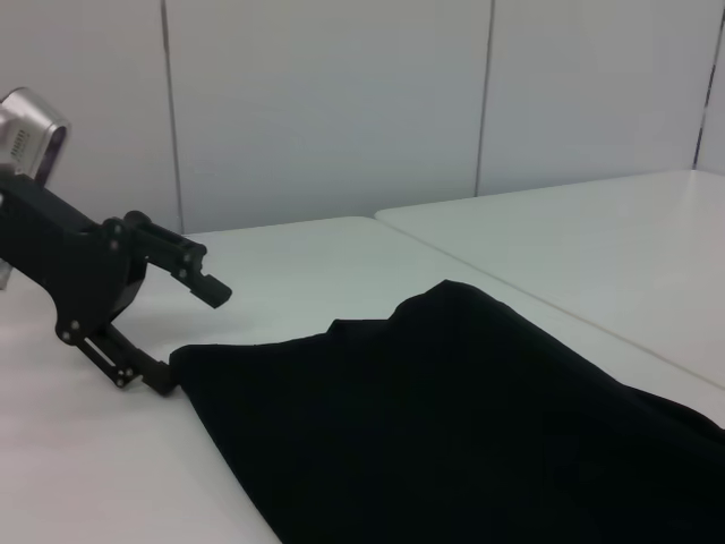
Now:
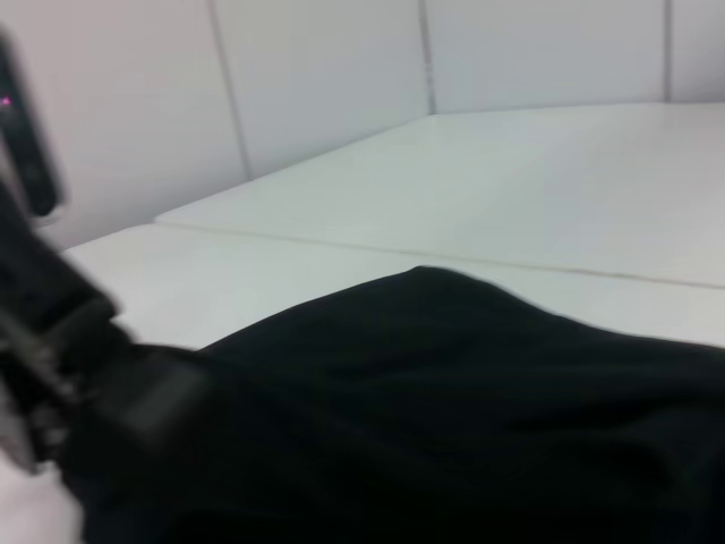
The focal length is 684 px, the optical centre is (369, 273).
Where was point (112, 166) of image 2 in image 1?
[351, 154]
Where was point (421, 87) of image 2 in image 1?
[691, 138]
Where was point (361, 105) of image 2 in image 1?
[618, 144]
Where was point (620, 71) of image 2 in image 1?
out of view
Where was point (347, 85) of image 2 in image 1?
[609, 120]
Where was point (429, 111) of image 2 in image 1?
[691, 165]
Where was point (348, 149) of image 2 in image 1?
[589, 188]
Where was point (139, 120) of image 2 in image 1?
[389, 115]
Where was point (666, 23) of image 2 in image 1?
out of view
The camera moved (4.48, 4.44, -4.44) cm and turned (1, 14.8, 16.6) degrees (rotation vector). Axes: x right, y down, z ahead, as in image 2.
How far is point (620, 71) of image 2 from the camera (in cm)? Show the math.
Same point in image 1: out of view, so can't triangulate
Depth by eye ≈ 100.1 cm
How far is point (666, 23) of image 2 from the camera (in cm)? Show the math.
Same point in image 1: out of view, so can't triangulate
Depth by eye ≈ 93.7 cm
